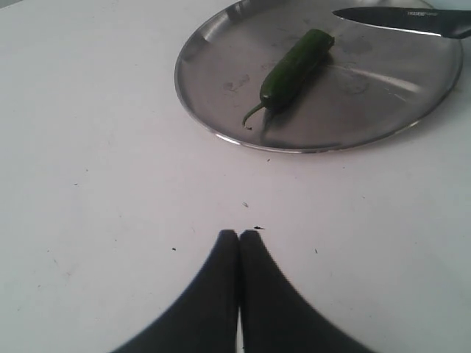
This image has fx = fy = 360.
**Are the gripper and the vegetable aligned to within 0.81 inches? Format: JSON**
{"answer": false}

**Vertically, in the tool's frame, how far is it from the tool tip's line to the plate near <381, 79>? (Unit: inches) Round it. Format: JSON Count up as positive.**
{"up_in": 1}

**In the camera's picture, would you move the gripper up or down to point at the knife near <447, 23>? Format: JSON**
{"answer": "up"}

**With 4 inches more along my pointing direction, would I still be short of the vegetable? Format: JSON**
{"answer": true}

**Which side of the fingers is the plate on, and how far over? (Unit: inches) Round it. Format: JSON Positive means left.**
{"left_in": -5}

